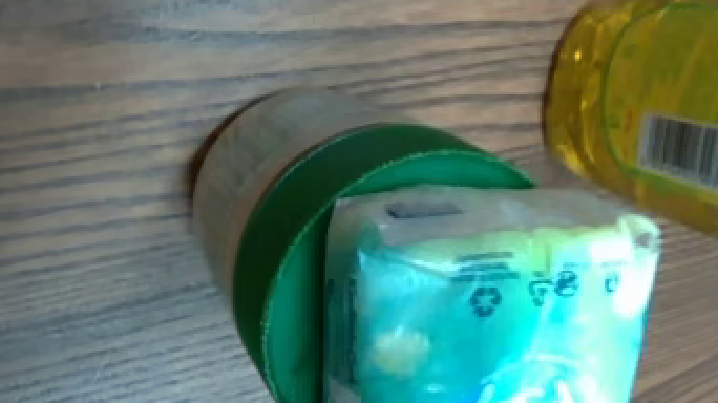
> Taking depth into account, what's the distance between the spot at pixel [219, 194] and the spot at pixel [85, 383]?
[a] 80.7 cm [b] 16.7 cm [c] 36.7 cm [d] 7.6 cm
[d] 7.6 cm
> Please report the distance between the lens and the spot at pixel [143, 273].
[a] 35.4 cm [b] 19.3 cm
[b] 19.3 cm
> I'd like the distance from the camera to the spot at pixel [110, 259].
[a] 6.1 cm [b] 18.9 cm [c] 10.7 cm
[b] 18.9 cm
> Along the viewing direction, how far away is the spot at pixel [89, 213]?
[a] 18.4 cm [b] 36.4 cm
[a] 18.4 cm
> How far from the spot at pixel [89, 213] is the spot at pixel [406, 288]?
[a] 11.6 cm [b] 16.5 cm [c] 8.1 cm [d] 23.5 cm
[a] 11.6 cm
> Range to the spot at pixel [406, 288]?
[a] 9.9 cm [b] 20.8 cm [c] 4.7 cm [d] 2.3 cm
[a] 9.9 cm
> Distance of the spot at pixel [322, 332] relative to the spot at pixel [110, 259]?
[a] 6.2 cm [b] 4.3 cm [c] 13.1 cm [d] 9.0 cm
[d] 9.0 cm
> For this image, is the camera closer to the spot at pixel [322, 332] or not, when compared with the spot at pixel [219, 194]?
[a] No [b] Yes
[b] Yes
